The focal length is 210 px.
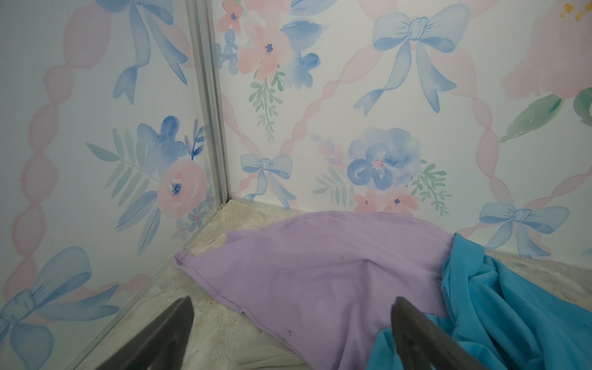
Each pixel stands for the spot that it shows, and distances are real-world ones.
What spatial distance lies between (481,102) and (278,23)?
1.313ft

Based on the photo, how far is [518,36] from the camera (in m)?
0.33

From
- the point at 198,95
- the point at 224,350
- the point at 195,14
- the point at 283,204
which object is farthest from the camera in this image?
the point at 283,204

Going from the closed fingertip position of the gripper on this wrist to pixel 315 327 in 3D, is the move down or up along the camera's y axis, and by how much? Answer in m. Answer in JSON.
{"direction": "down", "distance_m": 0.102}

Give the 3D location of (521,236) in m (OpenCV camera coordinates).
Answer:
(0.502, 0.093, 0.449)

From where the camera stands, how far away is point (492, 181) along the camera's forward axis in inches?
16.57

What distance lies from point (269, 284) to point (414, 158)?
37.7 centimetres

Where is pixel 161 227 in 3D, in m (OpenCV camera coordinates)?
(-0.264, 0.071, 0.420)

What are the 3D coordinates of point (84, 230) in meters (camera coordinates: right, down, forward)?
(-0.286, 0.052, 0.286)

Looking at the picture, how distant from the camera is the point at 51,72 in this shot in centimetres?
22.9

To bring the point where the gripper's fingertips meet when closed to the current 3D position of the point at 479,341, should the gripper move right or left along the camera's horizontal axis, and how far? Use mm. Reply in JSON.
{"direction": "right", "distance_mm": 176}

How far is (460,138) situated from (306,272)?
38.5 cm

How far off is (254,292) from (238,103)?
15.06 inches

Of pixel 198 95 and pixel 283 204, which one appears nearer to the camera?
pixel 198 95

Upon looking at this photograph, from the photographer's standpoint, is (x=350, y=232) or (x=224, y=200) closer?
(x=350, y=232)

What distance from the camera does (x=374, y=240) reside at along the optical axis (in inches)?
11.91

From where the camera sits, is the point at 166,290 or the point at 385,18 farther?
the point at 385,18

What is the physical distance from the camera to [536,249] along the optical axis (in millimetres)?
452

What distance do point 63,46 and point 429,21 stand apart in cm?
51.4

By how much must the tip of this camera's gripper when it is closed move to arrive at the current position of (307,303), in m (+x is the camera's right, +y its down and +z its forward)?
(0.022, 0.088, 0.178)

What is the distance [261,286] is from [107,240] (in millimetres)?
247

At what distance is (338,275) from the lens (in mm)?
288

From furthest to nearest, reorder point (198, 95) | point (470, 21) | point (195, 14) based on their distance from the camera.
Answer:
point (198, 95)
point (195, 14)
point (470, 21)

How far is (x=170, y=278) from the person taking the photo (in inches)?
13.96

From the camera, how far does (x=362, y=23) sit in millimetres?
369

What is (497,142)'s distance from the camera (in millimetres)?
391

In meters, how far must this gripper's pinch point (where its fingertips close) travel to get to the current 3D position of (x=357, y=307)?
0.20
